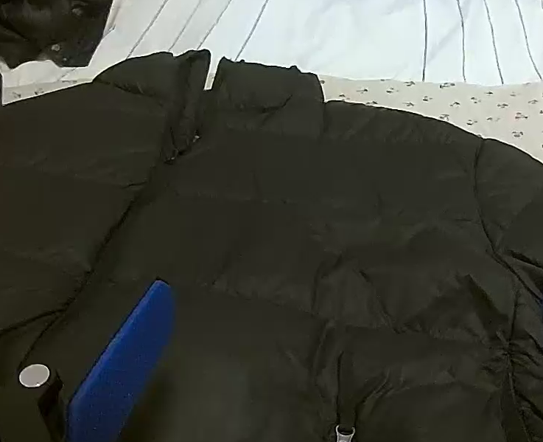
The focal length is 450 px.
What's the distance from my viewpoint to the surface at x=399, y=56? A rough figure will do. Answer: 53 centimeters
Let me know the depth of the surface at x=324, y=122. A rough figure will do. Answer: 39 centimeters
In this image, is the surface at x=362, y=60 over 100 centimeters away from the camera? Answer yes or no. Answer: No
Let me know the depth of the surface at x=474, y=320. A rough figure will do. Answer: 23 centimeters
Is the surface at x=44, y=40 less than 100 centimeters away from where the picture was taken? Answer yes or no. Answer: Yes
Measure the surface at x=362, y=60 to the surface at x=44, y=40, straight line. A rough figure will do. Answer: 44 centimeters
